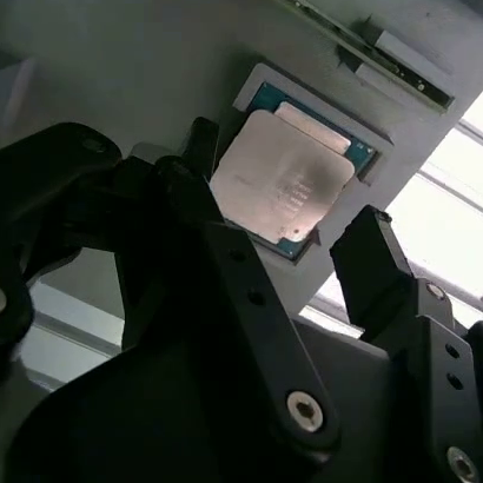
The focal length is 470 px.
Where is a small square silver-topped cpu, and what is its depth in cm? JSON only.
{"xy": [278, 180], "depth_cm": 16.7}
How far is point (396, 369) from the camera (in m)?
0.089
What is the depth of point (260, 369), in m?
0.063
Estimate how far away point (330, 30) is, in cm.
14.3
